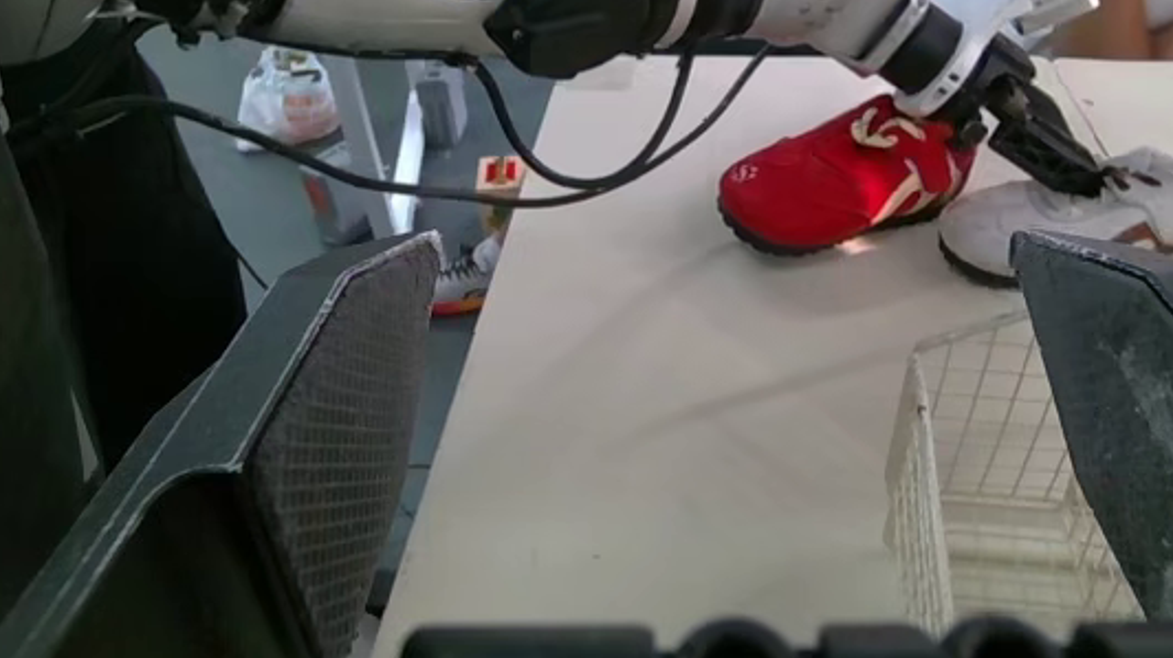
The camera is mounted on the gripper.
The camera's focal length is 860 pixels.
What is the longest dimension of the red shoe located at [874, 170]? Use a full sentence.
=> The physical length of the red shoe located at [874, 170] comes to roughly 132 mm.
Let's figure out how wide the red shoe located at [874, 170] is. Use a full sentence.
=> The width of the red shoe located at [874, 170] is 70 mm.
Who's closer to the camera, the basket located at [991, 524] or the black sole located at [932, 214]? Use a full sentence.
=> In this photo, of the basket located at [991, 524] and the black sole located at [932, 214], the one closer to the camera is the basket.
